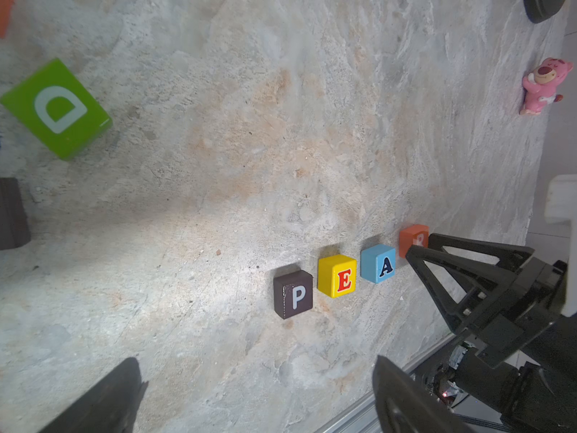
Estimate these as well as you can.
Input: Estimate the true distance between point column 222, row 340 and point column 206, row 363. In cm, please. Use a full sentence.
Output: The segment joining point column 222, row 340 and point column 206, row 363 has a length of 1.9 cm.
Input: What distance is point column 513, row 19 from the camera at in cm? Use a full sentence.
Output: The distance from the camera to point column 513, row 19 is 35.0 cm.
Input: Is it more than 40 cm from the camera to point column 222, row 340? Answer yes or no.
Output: no
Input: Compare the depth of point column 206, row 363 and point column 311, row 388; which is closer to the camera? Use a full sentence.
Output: Of point column 206, row 363 and point column 311, row 388, the one in front from the camera's view is point column 206, row 363.
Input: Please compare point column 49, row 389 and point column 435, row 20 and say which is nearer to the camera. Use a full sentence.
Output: Between point column 49, row 389 and point column 435, row 20, the one that comes first in depth is point column 49, row 389.
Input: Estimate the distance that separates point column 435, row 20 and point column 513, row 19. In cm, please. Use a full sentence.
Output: The straight-line distance between point column 435, row 20 and point column 513, row 19 is 16.9 cm.
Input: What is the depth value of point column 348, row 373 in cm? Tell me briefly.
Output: Point column 348, row 373 is at a depth of 27.4 cm.
